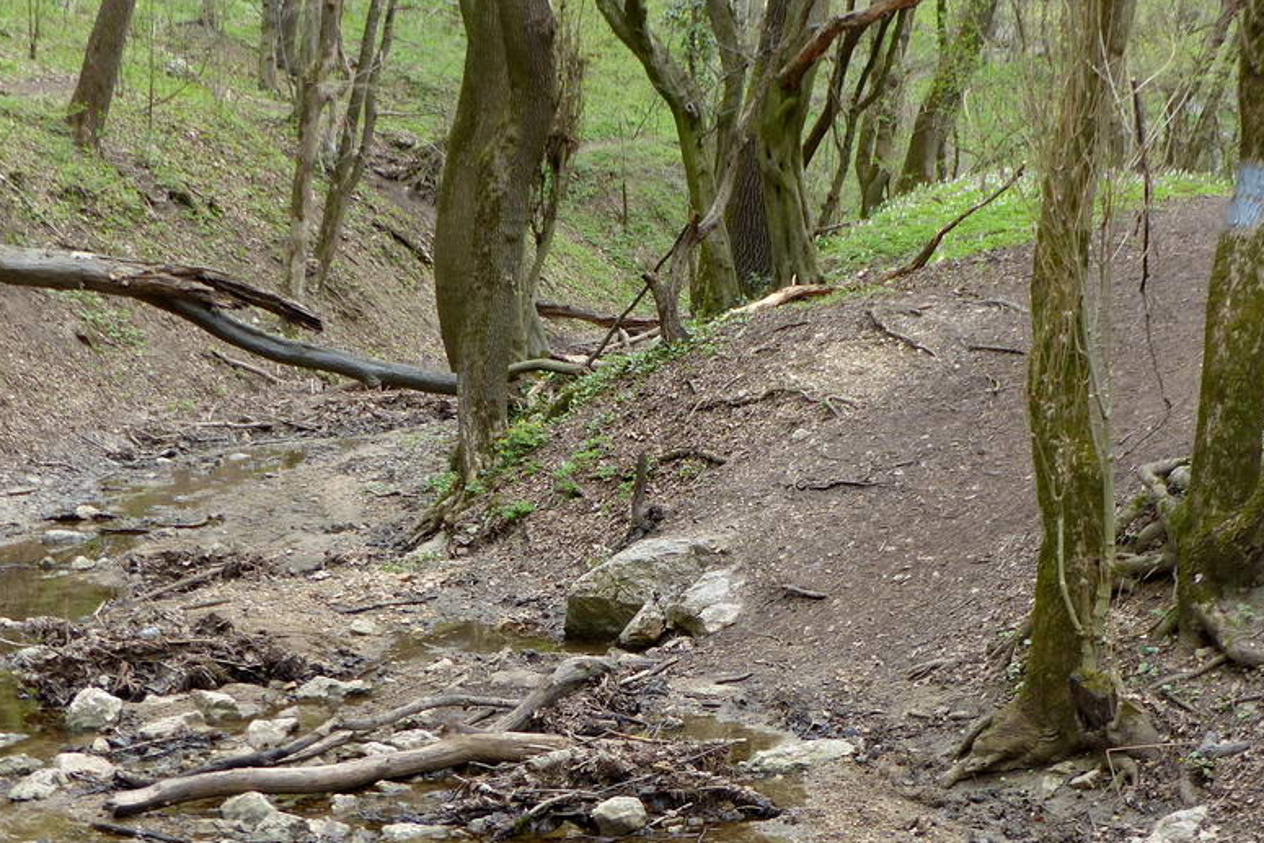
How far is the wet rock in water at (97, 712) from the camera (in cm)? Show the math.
Opposite edges: (65, 709), (124, 709)
Actual size ≈ 31.0 cm
Size in the image = 124 - 65 = 59 px
Focal length ≈ 1450 px
Depth = focal length × actual size / size in the image = 1450 × 31.0 / 59 = 761.9 cm
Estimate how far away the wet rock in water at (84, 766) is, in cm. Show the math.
Opposite edges: (53, 761), (116, 772)
Actual size ≈ 30.1 cm
Size in the image = √((116 - 53)² + (772 - 761)²) = 64 px
Depth = focal length × actual size / size in the image = 1450 × 30.1 / 64 = 682.0 cm
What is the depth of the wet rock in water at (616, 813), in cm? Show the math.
Opposite edges: (590, 816), (648, 816)
Actual size ≈ 25.6 cm
Size in the image = 648 - 590 = 58 px
Depth = focal length × actual size / size in the image = 1450 × 25.6 / 58 = 640.0 cm
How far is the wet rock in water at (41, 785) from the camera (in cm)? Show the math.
Opposite edges: (10, 800), (63, 773)
Actual size ≈ 26.7 cm
Size in the image = √((63 - 10)² + (800 - 773)²) = 59 px
Depth = focal length × actual size / size in the image = 1450 × 26.7 / 59 = 656.2 cm
